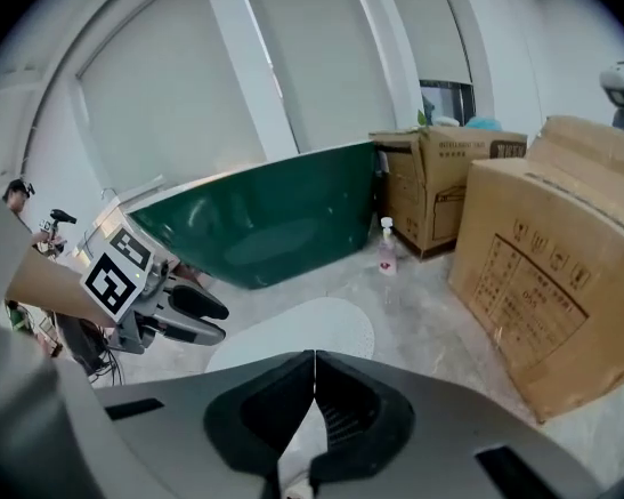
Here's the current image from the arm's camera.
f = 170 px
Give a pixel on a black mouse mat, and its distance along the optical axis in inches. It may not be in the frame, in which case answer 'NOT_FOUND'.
NOT_FOUND
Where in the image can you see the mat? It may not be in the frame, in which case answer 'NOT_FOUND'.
column 298, row 323
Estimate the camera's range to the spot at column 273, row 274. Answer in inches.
32.2 inches.
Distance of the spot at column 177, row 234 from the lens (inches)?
23.1 inches.
